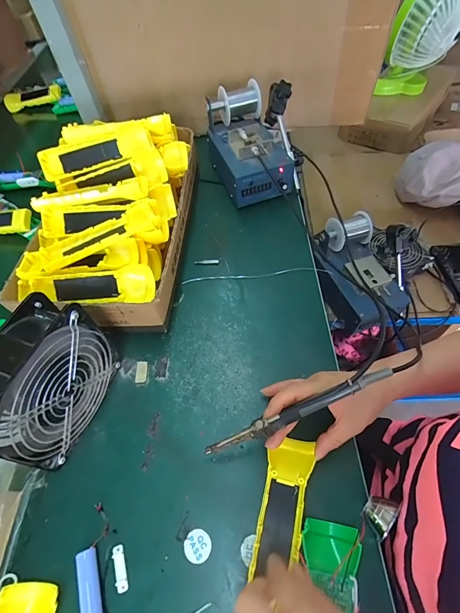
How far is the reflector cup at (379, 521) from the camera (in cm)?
31.5
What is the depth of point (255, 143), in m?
0.544
